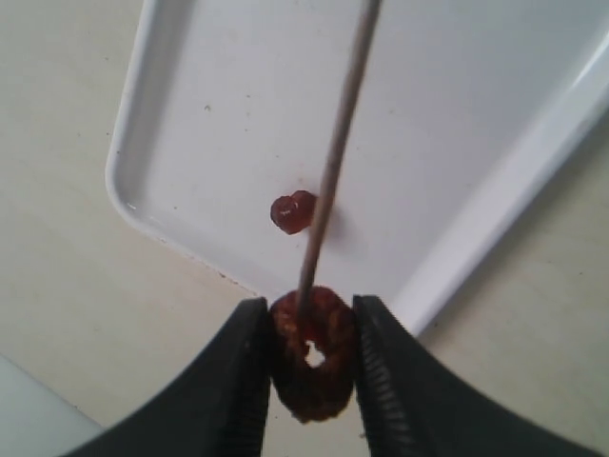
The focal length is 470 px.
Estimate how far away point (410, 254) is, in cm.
23.7
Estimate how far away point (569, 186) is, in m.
0.203
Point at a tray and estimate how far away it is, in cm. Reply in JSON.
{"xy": [447, 114], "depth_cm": 20.4}
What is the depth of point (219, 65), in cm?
22.6
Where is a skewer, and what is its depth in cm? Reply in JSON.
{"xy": [340, 143], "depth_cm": 22.0}
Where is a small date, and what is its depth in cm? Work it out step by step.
Location: (292, 212)
Endpoints: (270, 212), (313, 212)
Size in pixels = 313 − 270 = 43 px
Actual size ≈ 2.1 cm
Depth = focal length × actual size ÷ size in pixels = 470 × 2.1 ÷ 43 = 23.0 cm
